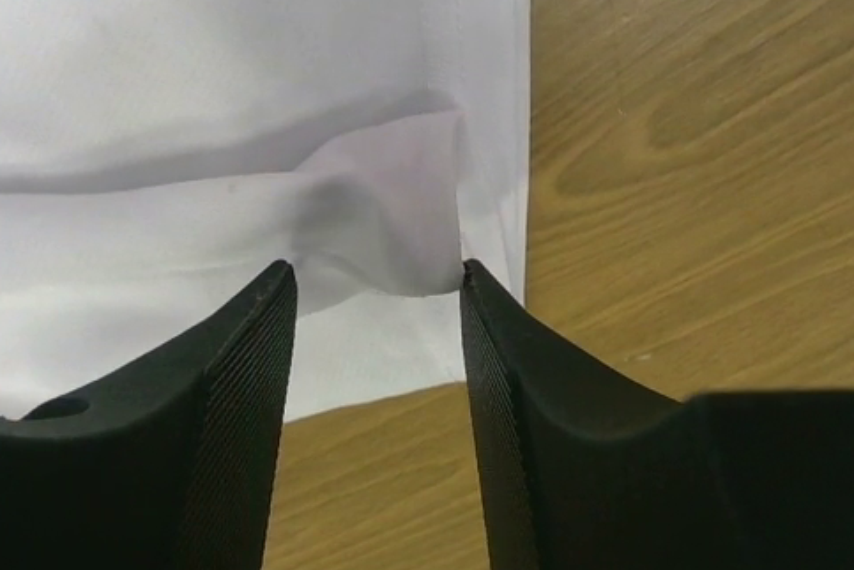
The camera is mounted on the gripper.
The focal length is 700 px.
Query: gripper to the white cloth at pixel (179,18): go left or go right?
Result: left
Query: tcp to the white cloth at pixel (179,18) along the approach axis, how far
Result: about 1.3 inches
